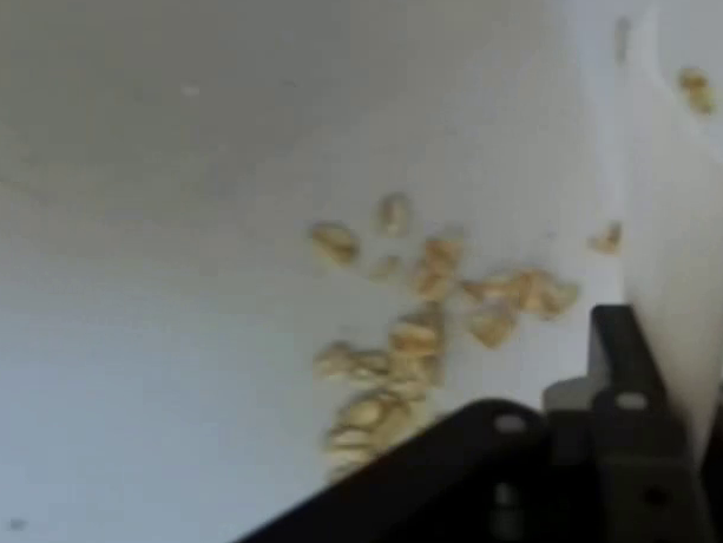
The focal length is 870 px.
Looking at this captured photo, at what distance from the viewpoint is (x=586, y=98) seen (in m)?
0.194

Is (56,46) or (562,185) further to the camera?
(562,185)

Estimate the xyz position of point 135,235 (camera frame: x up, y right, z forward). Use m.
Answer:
(0.006, -0.038, 0.155)

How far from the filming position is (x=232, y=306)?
164 mm

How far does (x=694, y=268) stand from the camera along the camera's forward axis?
13.7 centimetres

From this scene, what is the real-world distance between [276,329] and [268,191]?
0.086 feet

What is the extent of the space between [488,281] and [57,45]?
0.313 ft

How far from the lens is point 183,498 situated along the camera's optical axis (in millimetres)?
165

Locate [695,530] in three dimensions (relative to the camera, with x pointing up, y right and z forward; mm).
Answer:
(-27, 35, 88)

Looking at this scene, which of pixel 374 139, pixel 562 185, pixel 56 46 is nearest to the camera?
pixel 56 46

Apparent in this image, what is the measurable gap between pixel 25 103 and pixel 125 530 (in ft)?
0.248

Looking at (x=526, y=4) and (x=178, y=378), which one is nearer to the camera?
(x=178, y=378)

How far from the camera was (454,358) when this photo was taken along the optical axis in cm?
18.7

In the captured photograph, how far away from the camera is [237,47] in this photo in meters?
0.158

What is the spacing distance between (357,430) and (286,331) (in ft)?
0.089

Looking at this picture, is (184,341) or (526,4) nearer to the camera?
(184,341)

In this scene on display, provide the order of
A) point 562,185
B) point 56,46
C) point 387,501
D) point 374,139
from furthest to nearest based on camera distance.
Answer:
point 562,185 > point 374,139 > point 56,46 > point 387,501

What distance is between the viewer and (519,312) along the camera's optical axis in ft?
0.634

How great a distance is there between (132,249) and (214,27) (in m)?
0.041

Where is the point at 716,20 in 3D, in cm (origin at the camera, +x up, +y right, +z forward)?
(6.3, 8.9, 20.9)

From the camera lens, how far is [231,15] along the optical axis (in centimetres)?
15.7

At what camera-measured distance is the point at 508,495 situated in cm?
11.5

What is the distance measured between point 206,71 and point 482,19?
5.9 centimetres
